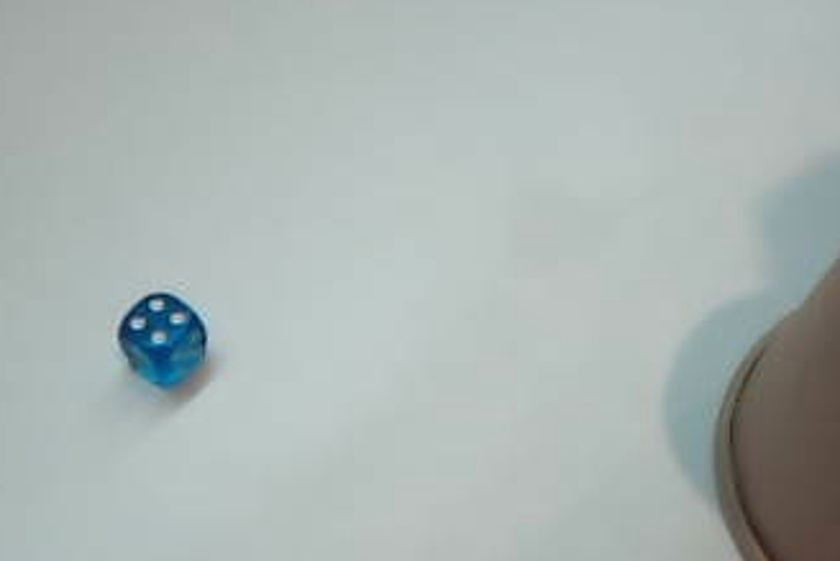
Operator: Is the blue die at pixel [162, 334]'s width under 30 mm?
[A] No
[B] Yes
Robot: B
